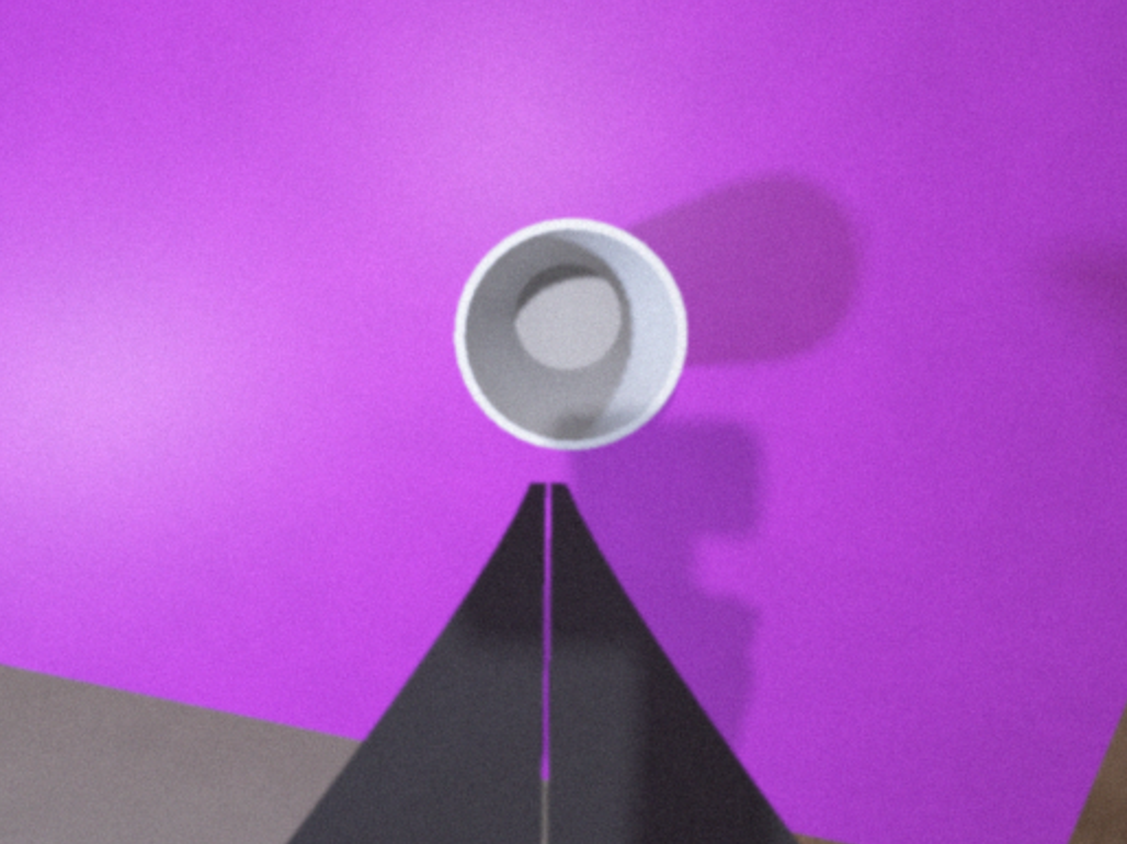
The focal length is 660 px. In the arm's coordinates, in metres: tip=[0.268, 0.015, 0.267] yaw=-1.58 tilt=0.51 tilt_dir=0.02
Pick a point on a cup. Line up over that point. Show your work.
Cup: at (571, 334)
Spot straight below the gripper: (554, 357)
Offset right in the image ~ 0.008 m
Offset up in the image ~ 0.011 m
Image right, in the arm's axes = (cos(yaw), sin(yaw)) = (cos(-1.58), sin(-1.58)) = (-0.009, -1.000)
Image up, in the arm's axes = (-sin(yaw), cos(yaw)) = (1.000, -0.009)
Move = offset right * image right + offset up * image up = 0.008 * (-0.009, -1.000) + 0.011 * (1.000, -0.009) = (0.011, -0.008) m
Target = tip + move = (0.268, 0.015) + (0.011, -0.008) = (0.279, 0.007) m
Length of the move = sqrt(0.011**2 + (-0.008)**2) = 0.014 m
Lined up before moving (within 0.02 m)? 0.014 < 0.02, so yes
